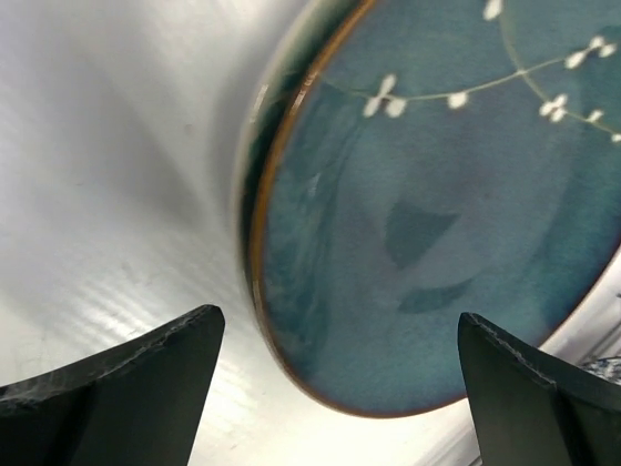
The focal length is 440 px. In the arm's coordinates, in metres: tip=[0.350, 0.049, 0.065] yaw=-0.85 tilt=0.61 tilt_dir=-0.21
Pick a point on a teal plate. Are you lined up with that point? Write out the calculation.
Teal plate: pixel (464, 155)
Where the gripper would land, going straight down: (303, 280)
Error right in the picture ≈ 0.080 m
Error up in the picture ≈ 0.038 m
Picture right, in the arm's axes = (cos(yaw), sin(yaw)) = (cos(-0.85), sin(-0.85)) = (0.660, -0.751)
Picture up, in the arm's axes = (-sin(yaw), cos(yaw)) = (0.751, 0.660)
Move = error right × picture right + error up × picture up = 0.080 × (0.660, -0.751) + 0.038 × (0.751, 0.660) = (0.081, -0.035) m
New position = tip + move = (0.350, 0.049) + (0.081, -0.035) = (0.431, 0.014) m
Distance to move = √(0.081² + (-0.035)²) = 0.088 m
Lined up (within 0.02 m)? 0.088 ≥ 0.02, so no
